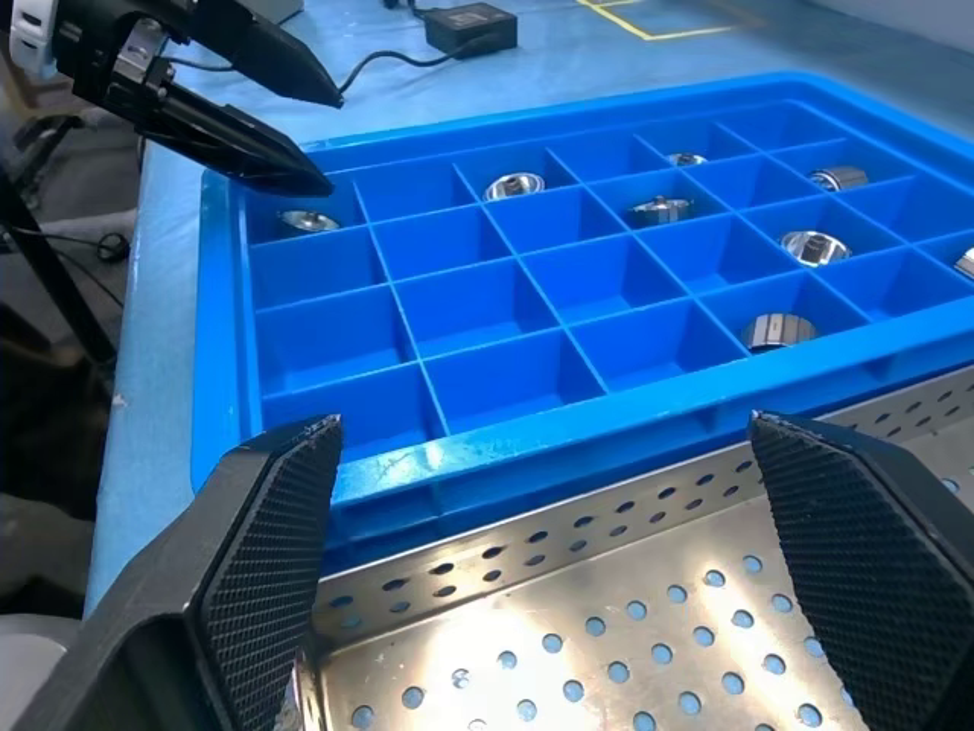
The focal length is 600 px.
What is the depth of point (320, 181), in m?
0.270
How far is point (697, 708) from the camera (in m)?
0.173
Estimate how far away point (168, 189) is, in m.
0.412
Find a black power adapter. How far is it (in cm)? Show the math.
Position in the image: (475, 29)
Opposite edges: (426, 36), (517, 23)
Apparent span = √((517 − 426)² + (36 − 23)²) = 92 px
Actual span ≈ 9.4 cm
Distance = focal length × actual span ÷ apparent span = 600 × 9.4 ÷ 92 = 61.3 cm
